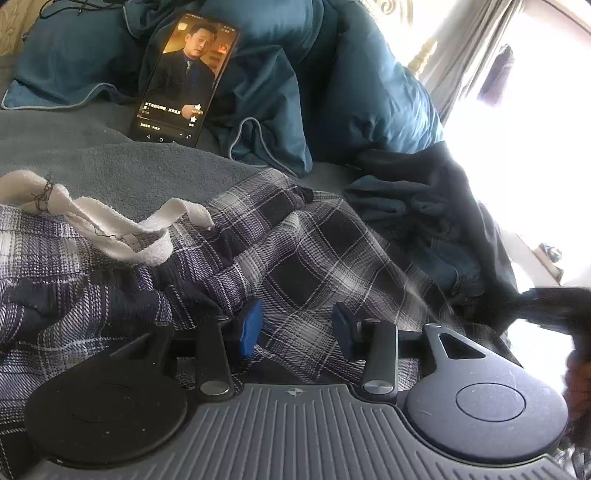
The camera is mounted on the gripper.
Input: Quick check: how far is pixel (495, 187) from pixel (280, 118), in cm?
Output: 222.2 cm.
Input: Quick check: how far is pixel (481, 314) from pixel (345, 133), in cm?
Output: 33.8 cm.
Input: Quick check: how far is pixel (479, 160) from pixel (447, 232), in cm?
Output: 208.4 cm.
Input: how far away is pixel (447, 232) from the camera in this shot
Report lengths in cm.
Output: 30.4 cm.
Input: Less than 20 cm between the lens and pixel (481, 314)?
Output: Nope.
